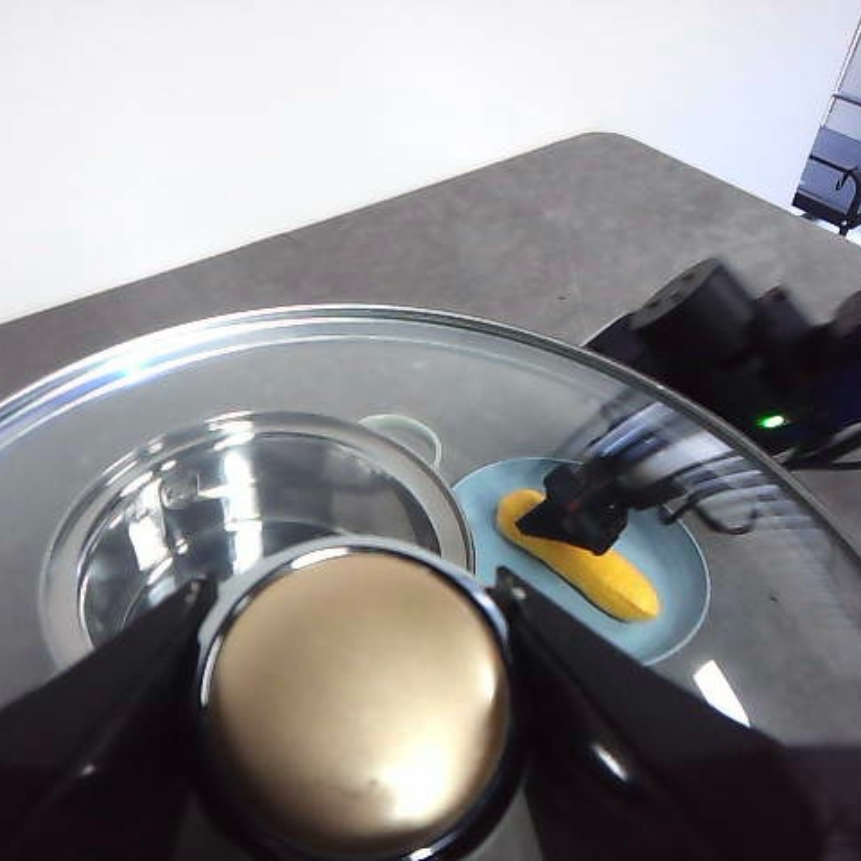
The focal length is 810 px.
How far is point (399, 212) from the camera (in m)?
1.021
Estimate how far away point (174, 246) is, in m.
0.910
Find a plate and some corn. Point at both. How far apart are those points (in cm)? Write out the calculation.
Plate: pixel (675, 585), depth ≈ 59.3 cm
Corn: pixel (582, 560), depth ≈ 59.0 cm
Difference across the image ≈ 7.0 cm
Depth difference = 59.3 - 59.0 = 0.3 cm
Straight-line distance = √(difference across the image² + depth difference²) = √(7.0² + 0.3²) = 7.0 cm
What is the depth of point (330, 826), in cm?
9.1
